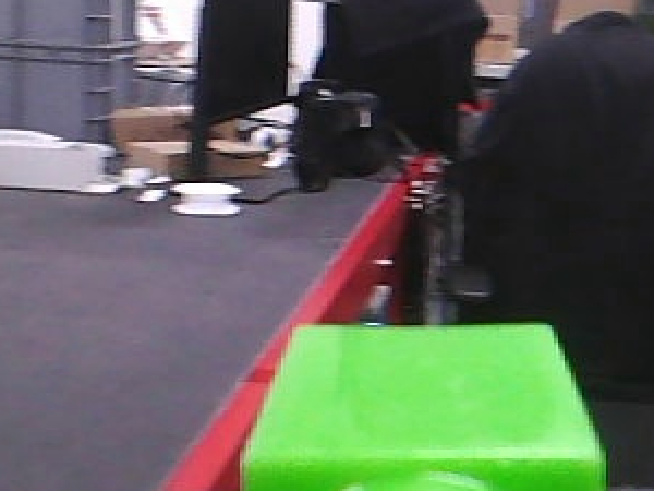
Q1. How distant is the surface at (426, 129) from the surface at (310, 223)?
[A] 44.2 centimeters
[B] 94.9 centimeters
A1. B

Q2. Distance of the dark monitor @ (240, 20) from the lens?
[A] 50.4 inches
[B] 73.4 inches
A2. B

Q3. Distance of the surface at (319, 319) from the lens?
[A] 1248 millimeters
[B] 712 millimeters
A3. A

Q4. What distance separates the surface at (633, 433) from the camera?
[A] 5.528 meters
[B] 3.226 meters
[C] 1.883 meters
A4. C

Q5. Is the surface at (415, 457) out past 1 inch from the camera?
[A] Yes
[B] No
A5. A

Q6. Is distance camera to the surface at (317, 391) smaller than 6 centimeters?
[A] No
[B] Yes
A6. A

